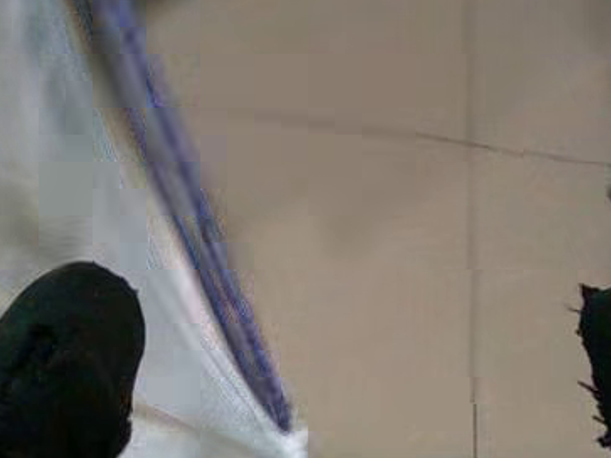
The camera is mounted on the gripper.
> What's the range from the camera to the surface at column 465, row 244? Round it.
approx. 93 cm
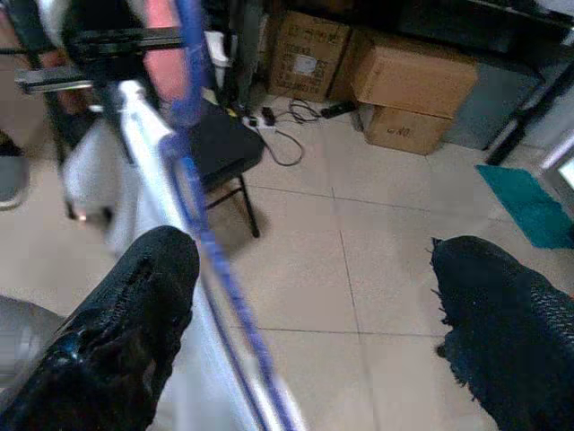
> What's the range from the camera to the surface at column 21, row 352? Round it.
approx. 41 cm
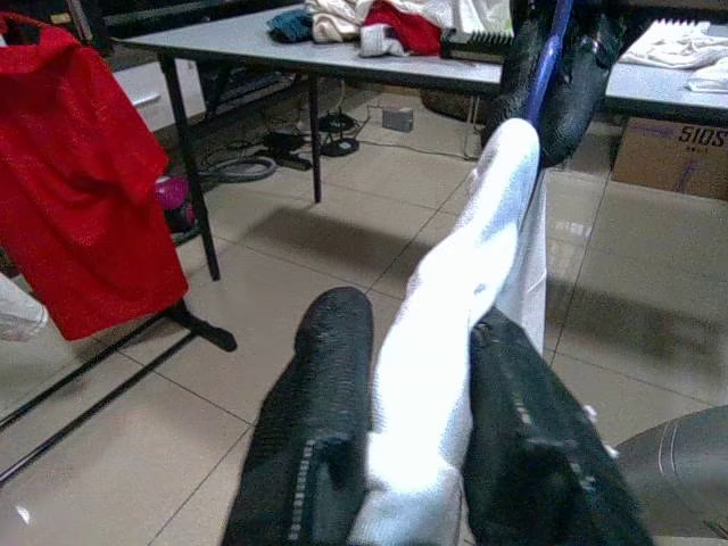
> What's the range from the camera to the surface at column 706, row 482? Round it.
approx. 35 cm
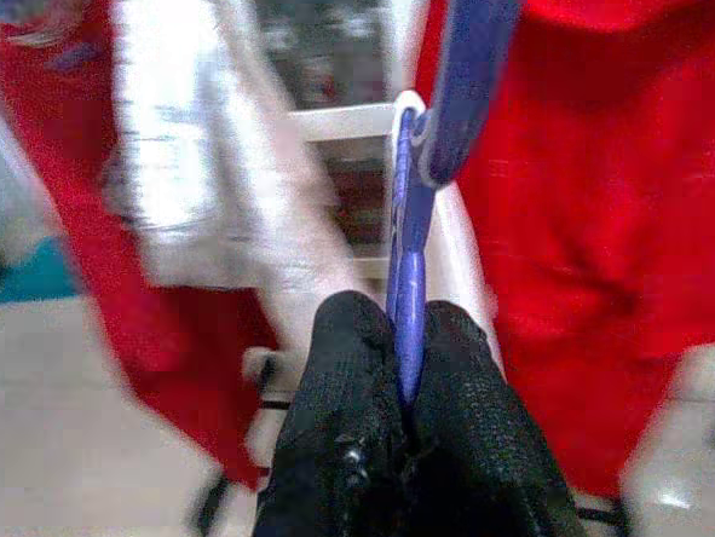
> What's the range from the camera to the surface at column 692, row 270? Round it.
approx. 35 cm
